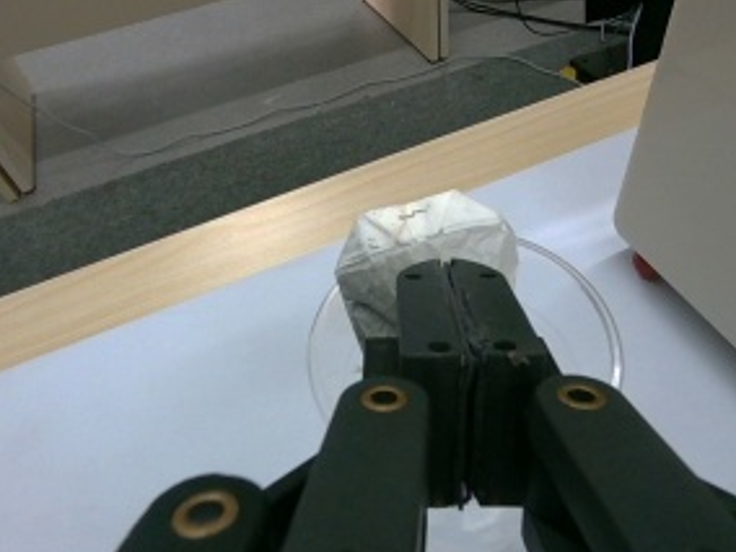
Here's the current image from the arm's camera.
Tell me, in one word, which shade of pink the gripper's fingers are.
Black
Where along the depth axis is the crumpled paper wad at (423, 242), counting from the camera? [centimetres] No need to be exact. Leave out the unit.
14
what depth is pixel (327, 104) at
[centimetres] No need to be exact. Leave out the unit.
159
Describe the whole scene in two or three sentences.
A black gripper with brass-coloured rings at its joints reaches over a clear round dish holding a pale, papery wrapped object. The dish sits on a white surface with a wooden edge, next to a large light grey, box-like object on the right. Beyond the edge are a grey floor, pale wooden furniture panels and some cables.
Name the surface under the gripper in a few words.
A white tabletop with a wooden edge
